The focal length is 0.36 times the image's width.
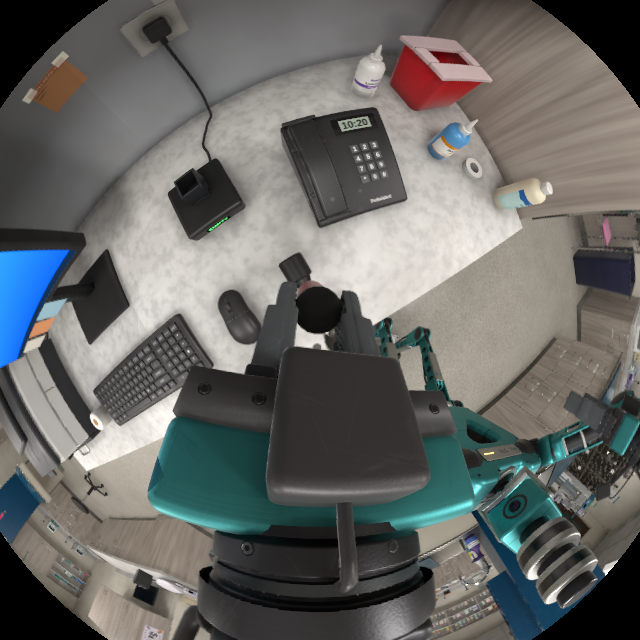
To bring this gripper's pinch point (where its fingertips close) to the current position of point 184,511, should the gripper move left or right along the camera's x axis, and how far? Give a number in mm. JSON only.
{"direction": "left", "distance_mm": 29}

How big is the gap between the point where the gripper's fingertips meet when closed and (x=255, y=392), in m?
0.098

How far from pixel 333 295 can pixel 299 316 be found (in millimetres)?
24

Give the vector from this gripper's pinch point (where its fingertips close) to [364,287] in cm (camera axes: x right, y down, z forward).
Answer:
(8.8, -5.1, 28.0)

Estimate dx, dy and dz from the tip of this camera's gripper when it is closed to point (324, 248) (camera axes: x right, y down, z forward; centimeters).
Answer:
(1.1, -12.2, 25.9)

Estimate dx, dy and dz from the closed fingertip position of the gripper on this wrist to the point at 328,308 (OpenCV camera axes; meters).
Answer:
(0.007, 0.004, -0.018)

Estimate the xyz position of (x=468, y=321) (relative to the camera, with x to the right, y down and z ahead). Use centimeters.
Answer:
(108.3, 1.1, 144.8)

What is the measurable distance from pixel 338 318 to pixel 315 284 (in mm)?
40

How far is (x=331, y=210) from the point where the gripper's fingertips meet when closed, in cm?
25.6

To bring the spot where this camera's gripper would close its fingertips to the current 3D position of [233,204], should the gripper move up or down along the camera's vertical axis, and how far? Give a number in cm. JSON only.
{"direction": "up", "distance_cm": 18.7}

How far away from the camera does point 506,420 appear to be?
51.93 inches

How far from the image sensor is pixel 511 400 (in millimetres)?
1434

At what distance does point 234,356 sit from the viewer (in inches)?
17.59

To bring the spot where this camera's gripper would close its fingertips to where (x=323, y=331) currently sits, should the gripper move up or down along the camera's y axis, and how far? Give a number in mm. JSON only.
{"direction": "down", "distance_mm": 19}

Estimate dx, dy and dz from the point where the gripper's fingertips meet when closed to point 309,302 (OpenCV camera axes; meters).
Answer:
(-0.004, 0.001, -0.019)

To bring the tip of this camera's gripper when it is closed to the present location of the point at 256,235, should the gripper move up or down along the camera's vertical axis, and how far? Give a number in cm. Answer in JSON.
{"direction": "up", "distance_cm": 14.6}

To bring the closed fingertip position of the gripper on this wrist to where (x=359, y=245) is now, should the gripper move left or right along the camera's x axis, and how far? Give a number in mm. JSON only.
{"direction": "right", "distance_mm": 77}

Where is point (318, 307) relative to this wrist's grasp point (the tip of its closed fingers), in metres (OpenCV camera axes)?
(0.001, 0.004, -0.018)

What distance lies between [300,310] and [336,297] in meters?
0.023

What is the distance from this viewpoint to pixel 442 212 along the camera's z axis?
16.38 inches
